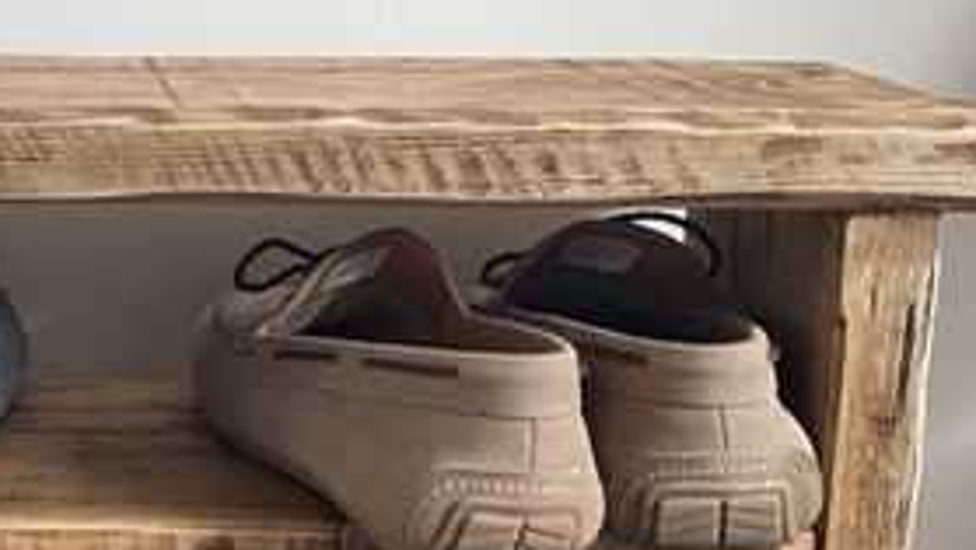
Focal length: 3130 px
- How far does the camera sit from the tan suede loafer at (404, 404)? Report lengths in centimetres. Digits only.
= 114.6
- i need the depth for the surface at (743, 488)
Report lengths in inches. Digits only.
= 44.4
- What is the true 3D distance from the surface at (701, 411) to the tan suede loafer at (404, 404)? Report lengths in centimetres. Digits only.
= 10.7
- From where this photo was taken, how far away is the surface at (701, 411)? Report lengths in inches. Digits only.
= 44.6
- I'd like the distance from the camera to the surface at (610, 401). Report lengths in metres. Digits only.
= 1.162
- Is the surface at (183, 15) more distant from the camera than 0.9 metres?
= yes
